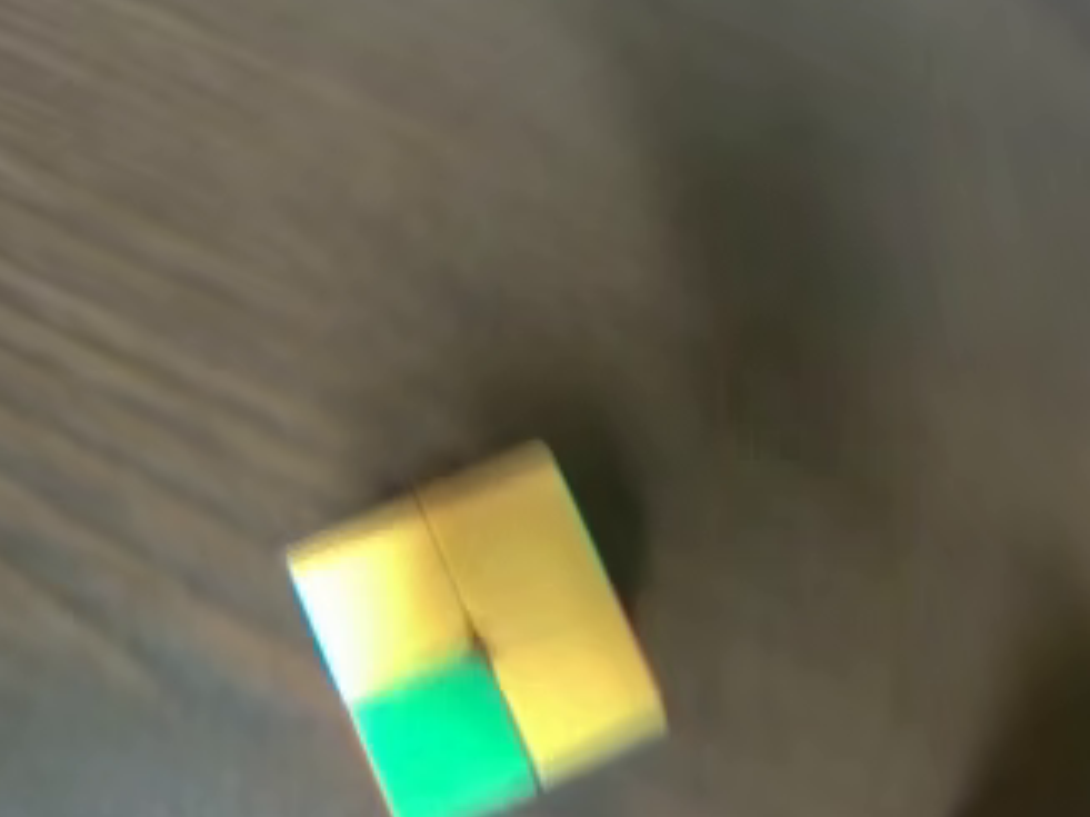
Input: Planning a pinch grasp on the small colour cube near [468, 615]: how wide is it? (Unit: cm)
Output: Roughly 4.7cm
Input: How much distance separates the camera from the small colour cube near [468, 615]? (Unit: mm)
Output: Roughly 182mm
